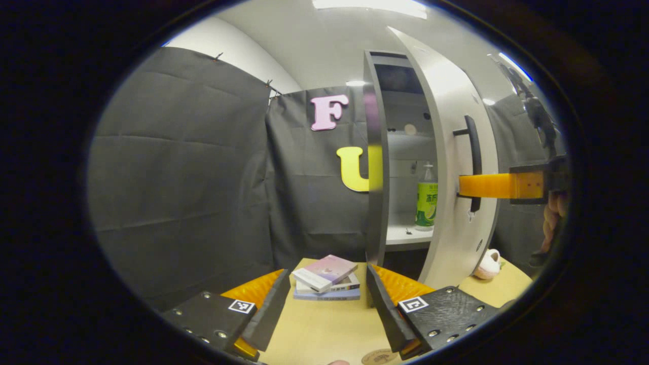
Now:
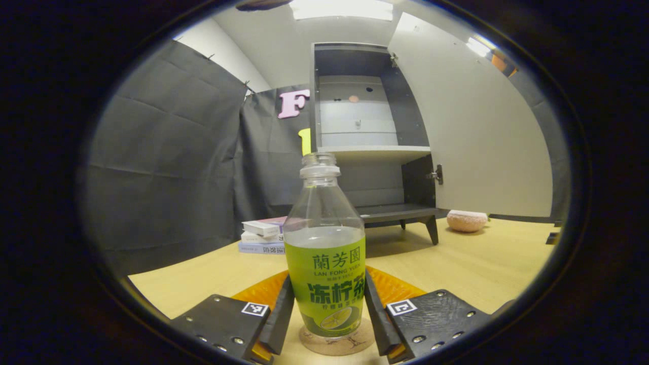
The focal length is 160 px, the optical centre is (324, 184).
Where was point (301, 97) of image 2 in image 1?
[337, 105]
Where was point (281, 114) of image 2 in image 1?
[314, 126]
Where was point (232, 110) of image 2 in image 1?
[256, 119]
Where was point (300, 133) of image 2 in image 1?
[339, 151]
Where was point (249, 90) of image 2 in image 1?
[274, 91]
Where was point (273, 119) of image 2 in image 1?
[306, 131]
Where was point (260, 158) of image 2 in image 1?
[296, 181]
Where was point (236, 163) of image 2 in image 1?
[268, 185]
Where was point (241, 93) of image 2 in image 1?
[264, 96]
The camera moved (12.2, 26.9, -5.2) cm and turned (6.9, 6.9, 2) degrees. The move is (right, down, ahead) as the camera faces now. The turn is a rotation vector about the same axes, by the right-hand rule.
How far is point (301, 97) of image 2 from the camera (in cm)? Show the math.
Match in image 1: (337, 105)
Lens distortion: too large to triangulate
Estimated depth ≈ 102.2 cm
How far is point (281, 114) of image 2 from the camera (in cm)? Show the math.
Match in image 1: (314, 126)
Lens distortion: too large to triangulate
Estimated depth ≈ 101.1 cm
